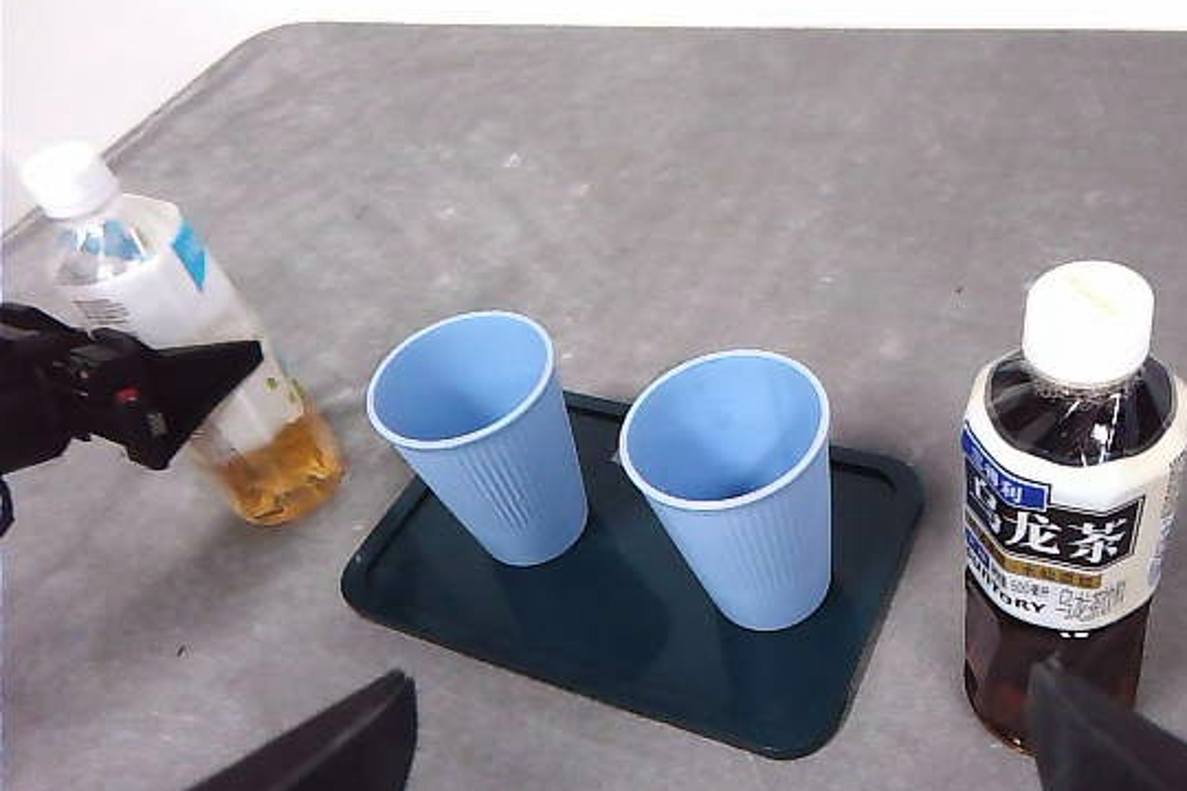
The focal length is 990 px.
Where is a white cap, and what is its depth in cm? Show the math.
Pixel: (1091, 306)
Edges: (1088, 262), (1088, 385)
Span in pixels = 385 − 262 = 123 px
True span ≈ 3.2 cm
Depth = focal length × true span ÷ span in pixels = 990 × 3.2 ÷ 123 = 25.8 cm
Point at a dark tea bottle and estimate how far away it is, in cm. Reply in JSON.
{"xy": [1078, 422], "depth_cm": 26.2}
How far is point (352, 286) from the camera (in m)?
0.680
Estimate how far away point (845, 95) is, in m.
0.715
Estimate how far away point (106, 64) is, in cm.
94.8
